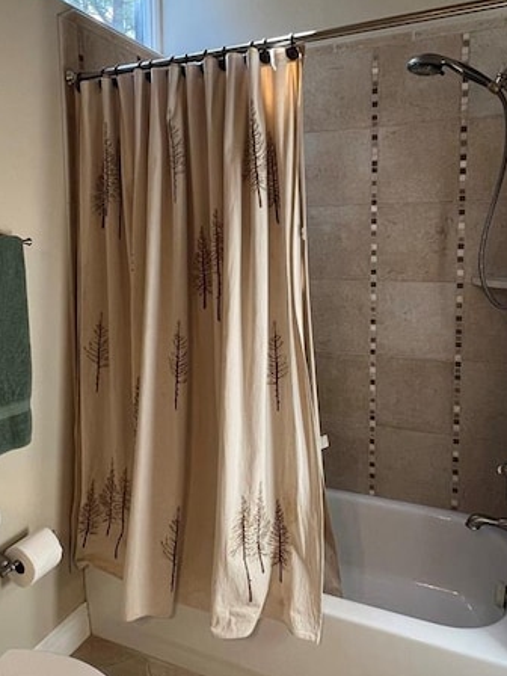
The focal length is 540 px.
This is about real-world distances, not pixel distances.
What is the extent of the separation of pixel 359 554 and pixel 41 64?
209cm

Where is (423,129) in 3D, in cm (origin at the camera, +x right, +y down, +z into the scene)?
(62, -76, 191)

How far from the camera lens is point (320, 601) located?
160cm

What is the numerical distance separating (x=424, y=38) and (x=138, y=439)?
1.69 m

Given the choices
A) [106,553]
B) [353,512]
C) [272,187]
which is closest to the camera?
[272,187]

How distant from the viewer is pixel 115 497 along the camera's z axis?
1.83 m

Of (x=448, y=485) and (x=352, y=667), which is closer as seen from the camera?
(x=352, y=667)

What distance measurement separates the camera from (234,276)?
1515 millimetres

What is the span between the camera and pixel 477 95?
1.82m

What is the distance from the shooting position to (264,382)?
158 cm

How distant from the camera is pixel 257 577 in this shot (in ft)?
5.46

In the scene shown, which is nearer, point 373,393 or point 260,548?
point 260,548

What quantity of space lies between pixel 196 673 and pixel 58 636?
48 centimetres

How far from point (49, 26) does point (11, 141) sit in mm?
396

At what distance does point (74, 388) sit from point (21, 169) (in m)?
0.73

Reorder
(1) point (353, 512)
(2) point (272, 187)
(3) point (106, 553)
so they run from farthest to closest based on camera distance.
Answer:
(1) point (353, 512) > (3) point (106, 553) > (2) point (272, 187)

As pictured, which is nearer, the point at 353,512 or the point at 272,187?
the point at 272,187

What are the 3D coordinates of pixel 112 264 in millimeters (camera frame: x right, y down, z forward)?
(-447, -240, 1723)

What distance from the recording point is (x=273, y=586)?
5.48 feet

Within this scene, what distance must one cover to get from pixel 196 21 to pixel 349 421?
1.83 m

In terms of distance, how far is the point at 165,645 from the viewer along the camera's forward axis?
6.28ft

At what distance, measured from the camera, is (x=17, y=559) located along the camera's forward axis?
160 cm

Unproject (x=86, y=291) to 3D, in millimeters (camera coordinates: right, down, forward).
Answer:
(-542, -158, 1777)
